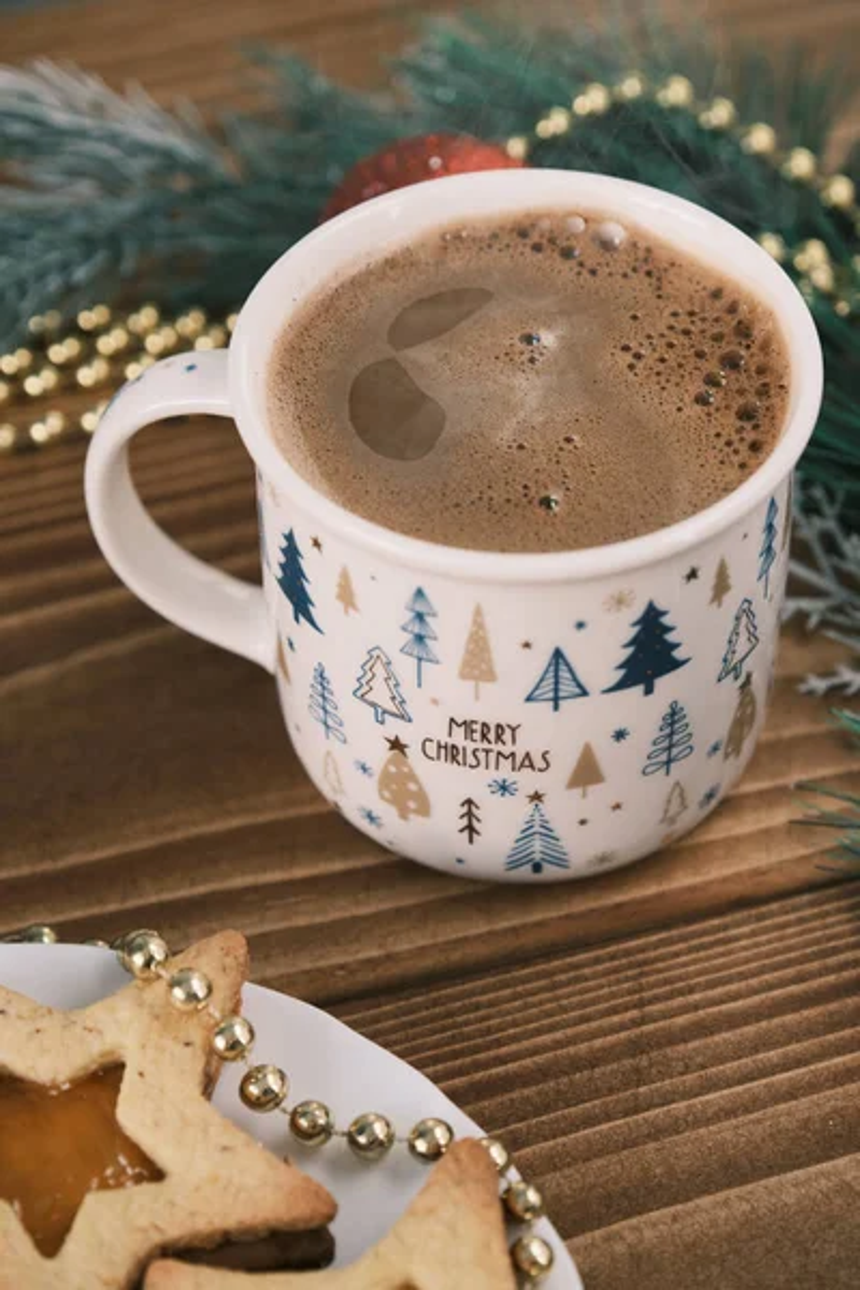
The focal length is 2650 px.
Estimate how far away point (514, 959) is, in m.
0.43
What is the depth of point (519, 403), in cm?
41.1
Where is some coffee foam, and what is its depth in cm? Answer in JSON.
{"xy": [532, 383], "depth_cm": 41.4}
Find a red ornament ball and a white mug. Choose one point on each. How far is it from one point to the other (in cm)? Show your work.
Red ornament ball: at (413, 166), depth ≈ 45.5 cm
White mug: at (486, 635), depth ≈ 38.1 cm
Gap across the image ≈ 8.1 cm
Depth gap = 45.5 - 38.1 = 7.4 cm
Straight-line distance = sqrt(gap across the image^2 + depth gap^2) = sqrt(8.1^2 + 7.4^2) = 11.0 cm
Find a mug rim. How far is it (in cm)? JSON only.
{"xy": [514, 198], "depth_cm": 43.5}
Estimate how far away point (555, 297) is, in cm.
42.9
